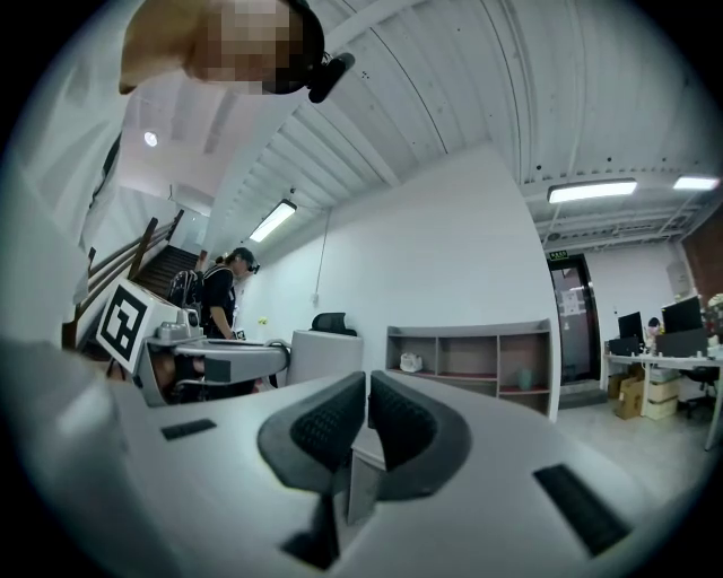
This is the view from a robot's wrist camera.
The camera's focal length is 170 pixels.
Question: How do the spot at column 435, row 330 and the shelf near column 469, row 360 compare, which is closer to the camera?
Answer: the shelf near column 469, row 360

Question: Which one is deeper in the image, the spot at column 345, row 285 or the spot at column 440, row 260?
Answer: the spot at column 345, row 285

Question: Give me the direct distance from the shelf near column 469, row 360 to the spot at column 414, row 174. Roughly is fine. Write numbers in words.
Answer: one hundred sixty-four centimetres

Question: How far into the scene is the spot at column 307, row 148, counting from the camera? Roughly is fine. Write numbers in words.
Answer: one hundred thirty-nine centimetres

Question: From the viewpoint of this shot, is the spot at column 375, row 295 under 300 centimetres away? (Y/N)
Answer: Y

